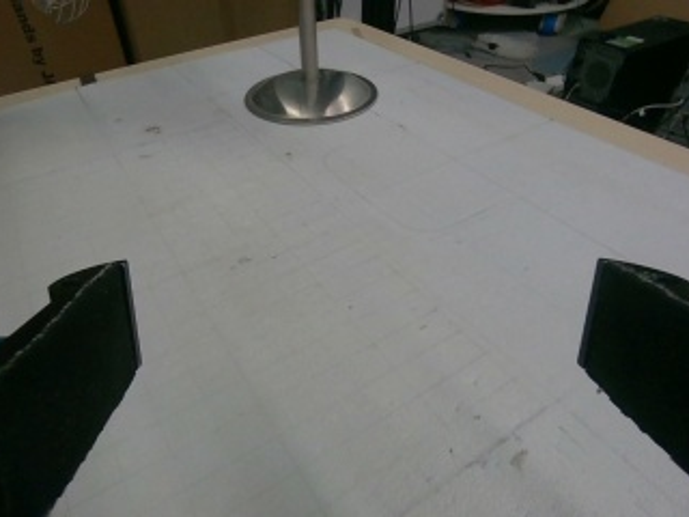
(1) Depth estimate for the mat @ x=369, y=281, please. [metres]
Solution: 0.302
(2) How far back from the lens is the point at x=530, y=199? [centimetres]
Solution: 36.9
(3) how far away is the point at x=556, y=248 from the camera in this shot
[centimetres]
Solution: 32.6
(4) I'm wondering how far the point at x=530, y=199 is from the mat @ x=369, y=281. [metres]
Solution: 0.154
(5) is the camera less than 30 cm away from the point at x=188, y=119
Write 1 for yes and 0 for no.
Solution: 0
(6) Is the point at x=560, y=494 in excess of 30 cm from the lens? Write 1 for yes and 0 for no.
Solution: 0
